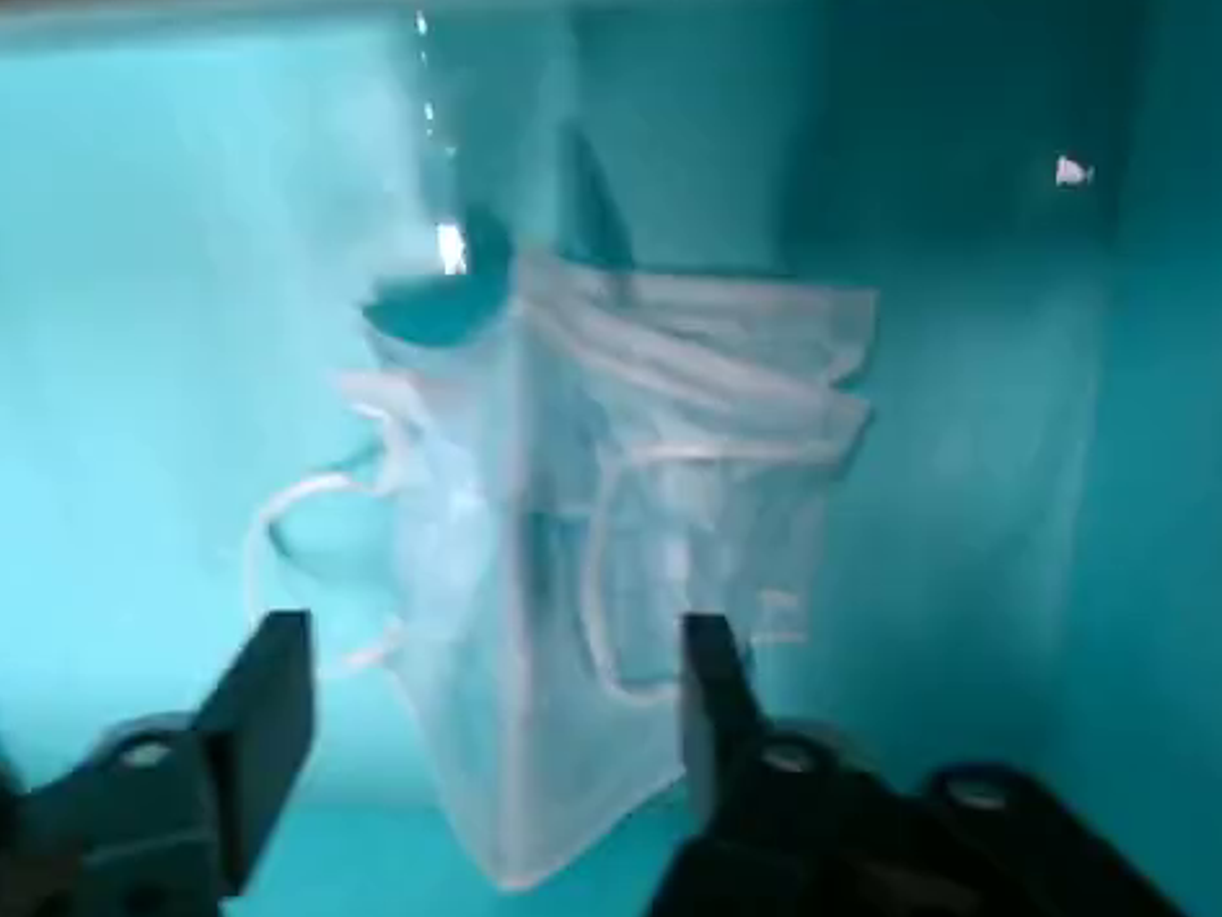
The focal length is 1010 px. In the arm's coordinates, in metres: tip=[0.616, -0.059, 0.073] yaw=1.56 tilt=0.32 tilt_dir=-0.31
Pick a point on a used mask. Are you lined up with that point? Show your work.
Used mask: at (586, 521)
Going straight down, the gripper lands at: (533, 508)
Offset right in the image ≈ 0.010 m
Offset up in the image ≈ -0.007 m
Image right, in the arm's axes = (cos(yaw), sin(yaw)) = (cos(1.56), sin(1.56)) = (0.011, 1.000)
Image up, in the arm's axes = (-sin(yaw), cos(yaw)) = (-1.000, 0.011)
Move = offset right × image right + offset up × image up = 0.010 × (0.011, 1.000) + (-0.007) × (-1.000, 0.011) = (0.007, 0.010) m
Target = tip + move = (0.616, -0.059) + (0.007, 0.010) = (0.623, -0.049) m
Distance to move = √(0.007² + 0.010²) = 0.012 m
Lined up (within 0.02 m)? 0.012 < 0.02, so yes
